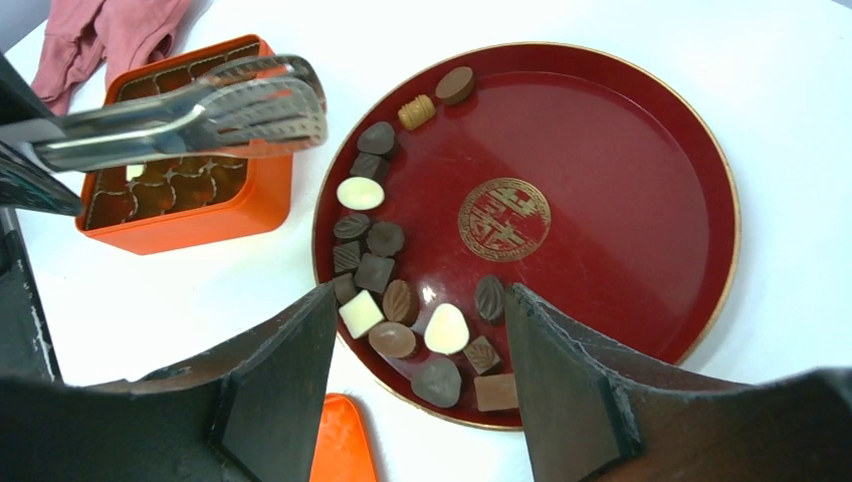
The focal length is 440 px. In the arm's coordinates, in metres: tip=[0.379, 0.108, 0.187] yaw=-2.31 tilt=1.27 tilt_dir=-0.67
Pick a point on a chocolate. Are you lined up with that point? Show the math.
Chocolate: at (436, 382)
Going straight down, the gripper lands at: (477, 350)
Error right in the picture: about -0.028 m
Error up in the picture: about -0.019 m
Picture right, in the arm's axes = (cos(yaw), sin(yaw)) = (cos(-2.31), sin(-2.31)) = (-0.674, -0.739)
Picture up, in the arm's axes = (-sin(yaw), cos(yaw)) = (0.739, -0.674)
Move = error right * picture right + error up * picture up = -0.028 * (-0.674, -0.739) + (-0.019) * (0.739, -0.674) = (0.005, 0.033) m
New position = tip + move = (0.379, 0.108) + (0.005, 0.033) = (0.384, 0.141) m
Distance to move = sqrt(0.005^2 + 0.033^2) = 0.033 m
Lined up (within 0.02 m)? 0.033 >= 0.02, so no
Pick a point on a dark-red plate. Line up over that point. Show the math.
Dark-red plate: at (560, 191)
Going straight down, the gripper lands at: (477, 350)
Error right in the picture: about 0.067 m
Error up in the picture: about 0.119 m
Picture right, in the arm's axes = (cos(yaw), sin(yaw)) = (cos(-2.31), sin(-2.31)) = (-0.674, -0.739)
Picture up, in the arm's axes = (-sin(yaw), cos(yaw)) = (0.739, -0.674)
Move = error right * picture right + error up * picture up = 0.067 * (-0.674, -0.739) + 0.119 * (0.739, -0.674) = (0.043, -0.130) m
New position = tip + move = (0.379, 0.108) + (0.043, -0.130) = (0.422, -0.022) m
Distance to move = sqrt(0.043^2 + (-0.130)^2) = 0.137 m
Already lined up (within 0.02 m)? 0.137 >= 0.02, so no
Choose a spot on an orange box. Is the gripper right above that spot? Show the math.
Orange box: at (252, 213)
Going straight down, the gripper lands at: (477, 350)
Error right in the picture: about -0.181 m
Error up in the picture: about 0.117 m
Picture right, in the arm's axes = (cos(yaw), sin(yaw)) = (cos(-2.31), sin(-2.31)) = (-0.674, -0.739)
Picture up, in the arm's axes = (-sin(yaw), cos(yaw)) = (0.739, -0.674)
Move = error right * picture right + error up * picture up = -0.181 * (-0.674, -0.739) + 0.117 * (0.739, -0.674) = (0.208, 0.055) m
New position = tip + move = (0.379, 0.108) + (0.208, 0.055) = (0.587, 0.163) m
Distance to move = sqrt(0.208^2 + 0.055^2) = 0.215 m
Lined up (within 0.02 m)? 0.215 >= 0.02, so no
